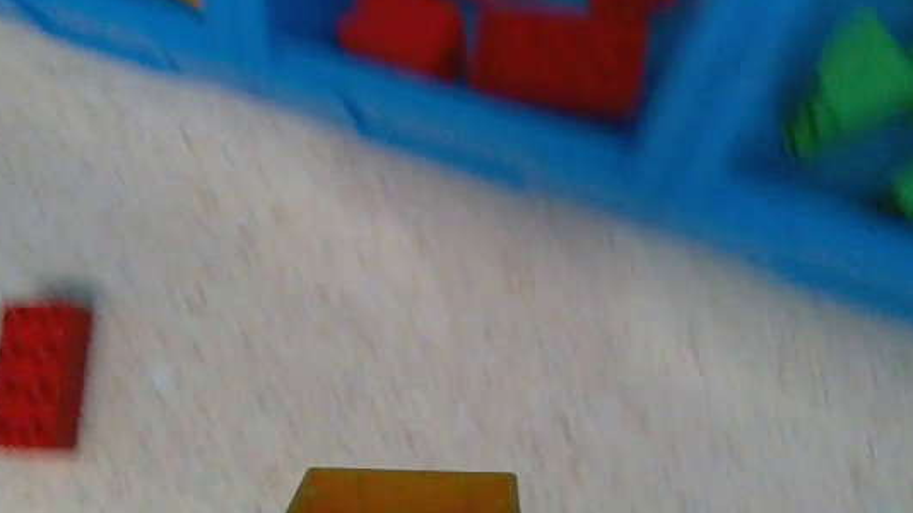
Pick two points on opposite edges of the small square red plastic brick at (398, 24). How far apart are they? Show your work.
Physical span ≈ 4.5 cm
Endpoints: (352, 10), (463, 45)
Span in the image = sqrt((463 - 352)^2 + (45 - 10)^2) = 116 px
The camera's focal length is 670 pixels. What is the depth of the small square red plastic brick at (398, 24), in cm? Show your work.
Depth = focal length * physical span / span in the image = 670 * 4.5 / 116 = 26.0 cm
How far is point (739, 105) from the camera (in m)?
0.178
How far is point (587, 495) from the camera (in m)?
0.246
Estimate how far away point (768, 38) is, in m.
0.163
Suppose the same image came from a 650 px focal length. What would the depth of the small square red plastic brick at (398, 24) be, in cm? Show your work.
Depth = focal length * physical span / span in the image = 650 * 4.5 / 116 = 25.2 cm
